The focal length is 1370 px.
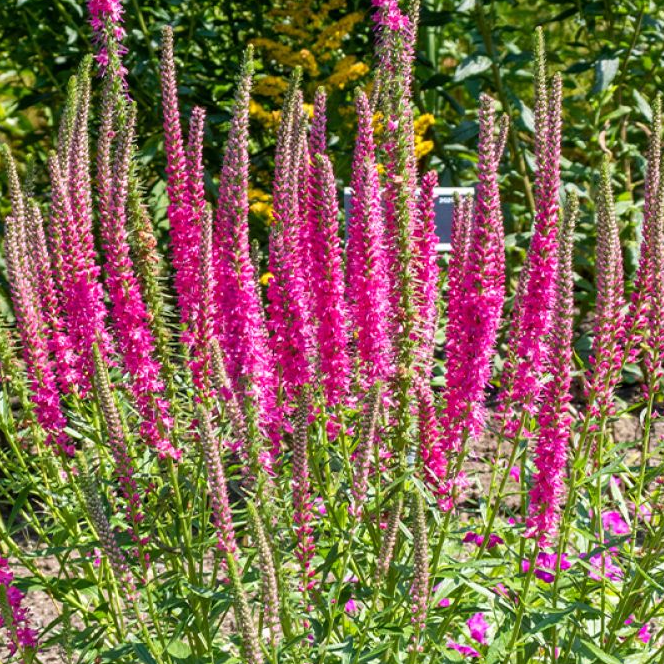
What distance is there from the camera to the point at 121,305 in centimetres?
267

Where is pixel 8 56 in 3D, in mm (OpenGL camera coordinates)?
(-1476, 1256, -6391)

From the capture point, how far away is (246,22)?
6.07 metres

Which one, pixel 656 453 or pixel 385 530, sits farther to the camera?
pixel 656 453

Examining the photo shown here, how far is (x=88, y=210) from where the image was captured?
265cm

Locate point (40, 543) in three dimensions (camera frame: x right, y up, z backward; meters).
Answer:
(-0.99, -0.72, -4.68)

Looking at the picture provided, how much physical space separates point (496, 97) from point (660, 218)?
3.30 m

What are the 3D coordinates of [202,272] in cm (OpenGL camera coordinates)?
(-23, 11, -246)

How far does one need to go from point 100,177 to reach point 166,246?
109 inches

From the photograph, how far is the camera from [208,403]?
108 inches

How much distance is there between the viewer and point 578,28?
19.3 feet

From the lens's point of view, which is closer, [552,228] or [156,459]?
[552,228]

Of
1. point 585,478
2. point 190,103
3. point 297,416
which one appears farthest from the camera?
point 190,103

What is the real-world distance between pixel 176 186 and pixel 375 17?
508 mm

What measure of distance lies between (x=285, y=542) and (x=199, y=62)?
358 cm

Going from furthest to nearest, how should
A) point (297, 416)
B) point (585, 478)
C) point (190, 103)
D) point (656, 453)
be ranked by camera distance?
point (190, 103)
point (656, 453)
point (585, 478)
point (297, 416)

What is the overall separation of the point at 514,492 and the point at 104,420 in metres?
0.82

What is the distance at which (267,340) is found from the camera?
9.26 feet

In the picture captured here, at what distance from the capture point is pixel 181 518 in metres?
2.74

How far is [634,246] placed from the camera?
5608 millimetres

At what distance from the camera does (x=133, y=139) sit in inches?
104

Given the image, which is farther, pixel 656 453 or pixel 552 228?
pixel 656 453

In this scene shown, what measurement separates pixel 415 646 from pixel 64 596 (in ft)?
3.27
